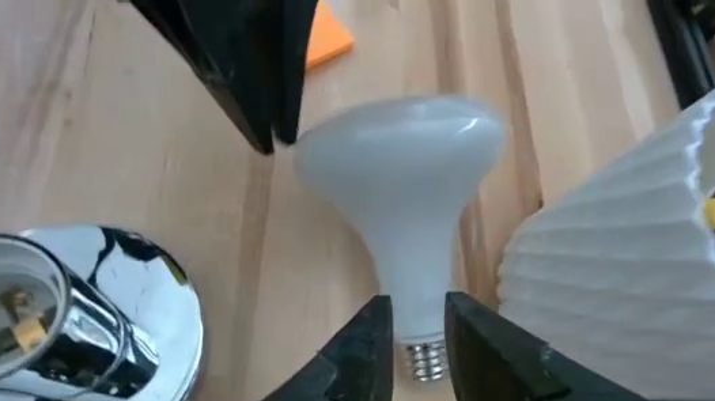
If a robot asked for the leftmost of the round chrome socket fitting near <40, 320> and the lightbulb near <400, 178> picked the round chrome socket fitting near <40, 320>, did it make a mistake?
no
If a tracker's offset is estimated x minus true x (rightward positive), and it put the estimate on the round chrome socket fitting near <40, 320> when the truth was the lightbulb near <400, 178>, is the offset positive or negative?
negative
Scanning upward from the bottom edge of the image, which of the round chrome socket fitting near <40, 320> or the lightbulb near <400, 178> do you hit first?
the round chrome socket fitting
